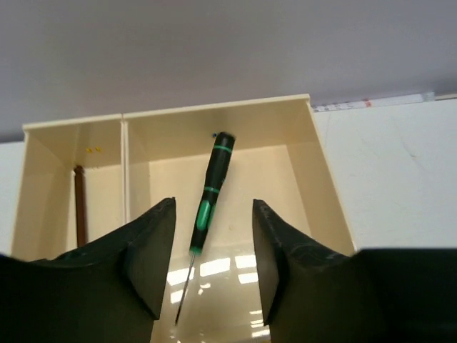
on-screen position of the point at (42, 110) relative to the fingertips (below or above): above
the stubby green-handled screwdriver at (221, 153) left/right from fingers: right 4 mm
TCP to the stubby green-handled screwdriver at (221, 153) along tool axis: 77 mm
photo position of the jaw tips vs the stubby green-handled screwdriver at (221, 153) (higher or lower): lower
